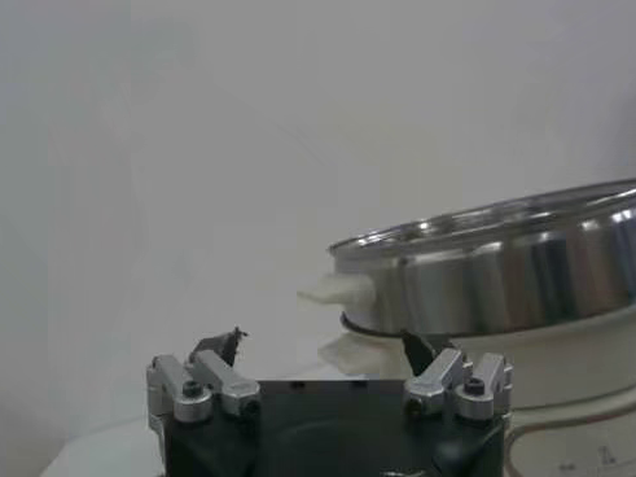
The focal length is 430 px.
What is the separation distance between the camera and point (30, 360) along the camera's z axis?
2.183 feet

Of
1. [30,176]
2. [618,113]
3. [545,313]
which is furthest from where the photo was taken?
[618,113]

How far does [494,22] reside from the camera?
761mm

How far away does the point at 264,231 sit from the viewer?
71.5cm

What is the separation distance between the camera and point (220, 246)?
0.704 m

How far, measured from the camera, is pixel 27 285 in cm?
65.5

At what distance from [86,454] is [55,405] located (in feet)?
0.437

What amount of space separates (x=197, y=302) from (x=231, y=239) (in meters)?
0.120

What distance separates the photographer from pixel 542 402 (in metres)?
0.290

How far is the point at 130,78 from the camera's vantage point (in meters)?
0.659

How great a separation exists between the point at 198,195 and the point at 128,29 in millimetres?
280

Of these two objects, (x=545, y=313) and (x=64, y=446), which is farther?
(x=64, y=446)

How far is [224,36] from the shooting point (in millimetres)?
682

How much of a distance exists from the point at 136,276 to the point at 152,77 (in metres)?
0.321

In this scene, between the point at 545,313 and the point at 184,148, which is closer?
the point at 545,313

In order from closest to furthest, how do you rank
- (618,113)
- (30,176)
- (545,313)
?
(545,313) < (30,176) < (618,113)

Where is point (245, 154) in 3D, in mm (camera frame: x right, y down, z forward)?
(-120, -138, 700)

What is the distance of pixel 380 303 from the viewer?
335 millimetres

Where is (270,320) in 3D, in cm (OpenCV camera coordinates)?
(-8.3, 14.1, 72.7)

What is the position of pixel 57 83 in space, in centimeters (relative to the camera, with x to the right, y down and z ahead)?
(-40.5, -24.0, 64.0)

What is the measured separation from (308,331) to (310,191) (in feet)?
0.789

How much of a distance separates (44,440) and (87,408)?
0.283 ft

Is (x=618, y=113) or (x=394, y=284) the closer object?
(x=394, y=284)
